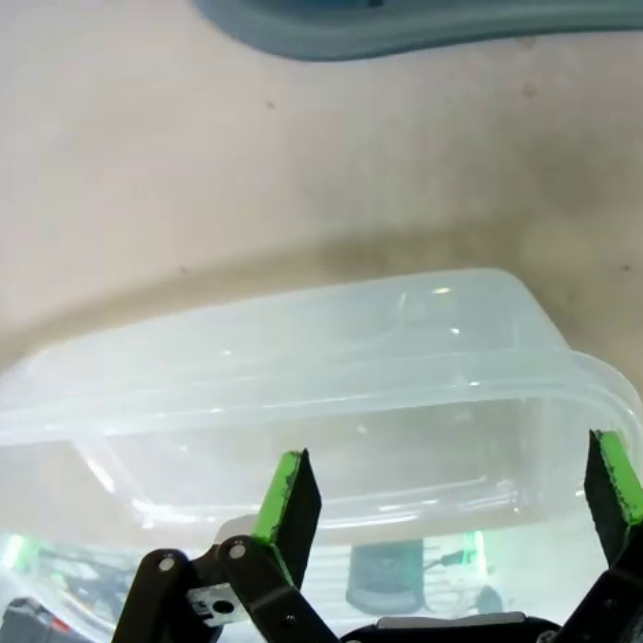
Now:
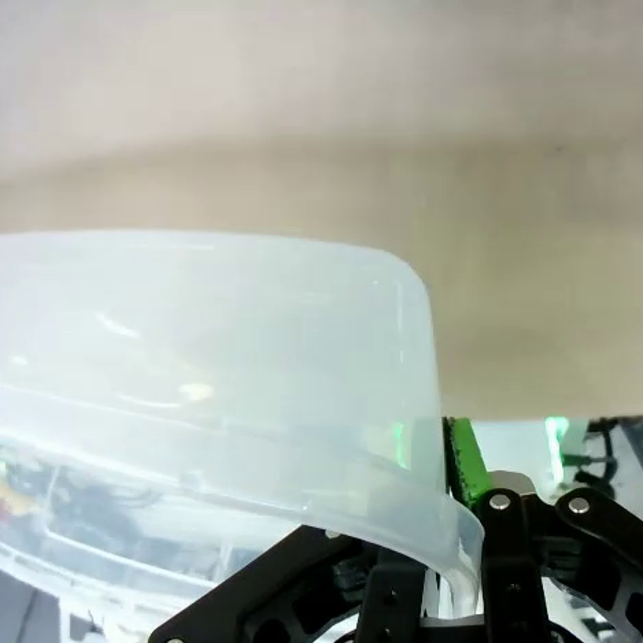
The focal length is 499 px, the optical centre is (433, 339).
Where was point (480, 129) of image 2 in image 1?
[551, 260]
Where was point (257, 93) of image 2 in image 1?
[317, 246]
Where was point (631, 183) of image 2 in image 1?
out of view
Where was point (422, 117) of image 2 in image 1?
[493, 255]
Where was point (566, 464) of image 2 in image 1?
hidden
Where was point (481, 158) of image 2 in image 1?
[554, 287]
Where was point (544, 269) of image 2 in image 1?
[618, 378]
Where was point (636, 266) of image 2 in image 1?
out of view
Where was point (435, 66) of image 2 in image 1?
[502, 203]
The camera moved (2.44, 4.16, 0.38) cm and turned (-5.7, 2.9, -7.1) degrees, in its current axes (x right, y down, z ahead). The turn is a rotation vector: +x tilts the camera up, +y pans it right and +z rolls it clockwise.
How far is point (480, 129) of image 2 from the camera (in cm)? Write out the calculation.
In image 1: (551, 260)
Lens distortion: too large to triangulate
Depth ≈ 19.9 cm
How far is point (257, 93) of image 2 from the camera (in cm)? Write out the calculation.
In image 1: (317, 246)
Lens distortion: too large to triangulate
Depth ≈ 18.6 cm
